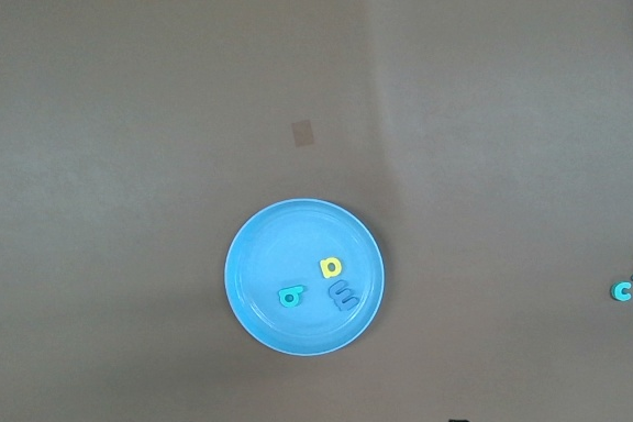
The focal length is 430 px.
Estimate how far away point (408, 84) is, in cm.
51.6
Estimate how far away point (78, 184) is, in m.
0.535
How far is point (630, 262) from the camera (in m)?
0.548
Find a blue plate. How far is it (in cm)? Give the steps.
Position in the image: (304, 264)
Edges: (225, 277), (384, 277)
Apparent size = 384 - 225 = 159 px
True size ≈ 19.7 cm
Depth = focal length · true size / apparent size = 430 · 19.7 / 159 = 53.3 cm
